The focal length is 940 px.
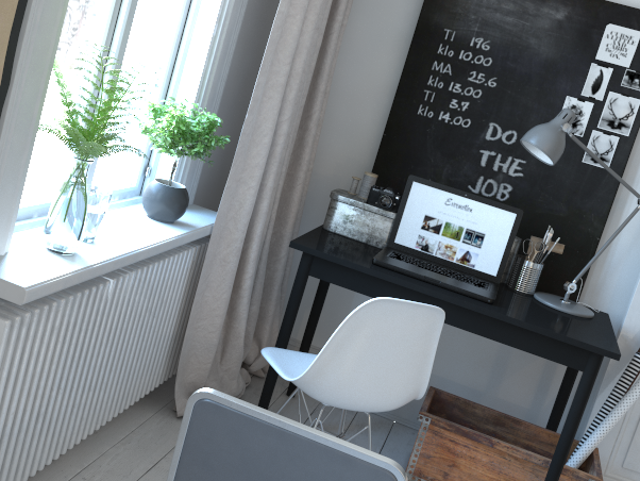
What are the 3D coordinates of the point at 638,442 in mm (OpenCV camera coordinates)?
(1236, 781, 3790)

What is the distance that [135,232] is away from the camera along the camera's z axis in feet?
9.34

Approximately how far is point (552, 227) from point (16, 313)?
2.32m

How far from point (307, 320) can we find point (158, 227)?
114 centimetres

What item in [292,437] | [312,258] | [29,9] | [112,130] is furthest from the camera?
[312,258]

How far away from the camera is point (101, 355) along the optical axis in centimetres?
277

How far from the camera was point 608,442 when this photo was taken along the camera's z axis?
12.5 feet

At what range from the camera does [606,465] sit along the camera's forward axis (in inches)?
150

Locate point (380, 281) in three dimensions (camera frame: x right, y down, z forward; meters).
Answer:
(0.21, 0.14, 3.35)

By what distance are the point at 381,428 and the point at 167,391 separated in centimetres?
92

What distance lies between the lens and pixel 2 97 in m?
2.00

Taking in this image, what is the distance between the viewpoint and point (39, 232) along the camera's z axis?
8.33ft

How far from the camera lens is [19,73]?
2.06 m

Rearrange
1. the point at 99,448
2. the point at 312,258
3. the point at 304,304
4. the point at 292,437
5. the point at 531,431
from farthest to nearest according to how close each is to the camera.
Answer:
1. the point at 304,304
2. the point at 531,431
3. the point at 312,258
4. the point at 99,448
5. the point at 292,437

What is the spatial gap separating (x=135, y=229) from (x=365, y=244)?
3.61 ft

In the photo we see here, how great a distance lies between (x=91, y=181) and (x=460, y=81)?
5.54 feet

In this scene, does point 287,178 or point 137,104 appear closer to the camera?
point 137,104

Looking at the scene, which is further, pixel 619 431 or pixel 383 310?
pixel 619 431

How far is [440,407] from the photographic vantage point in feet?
12.4

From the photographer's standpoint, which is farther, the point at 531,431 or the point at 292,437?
the point at 531,431

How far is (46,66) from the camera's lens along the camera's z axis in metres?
2.16

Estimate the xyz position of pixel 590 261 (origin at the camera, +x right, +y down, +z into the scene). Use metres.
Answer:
(1.02, 0.08, 3.63)

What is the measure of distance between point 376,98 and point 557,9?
0.80m
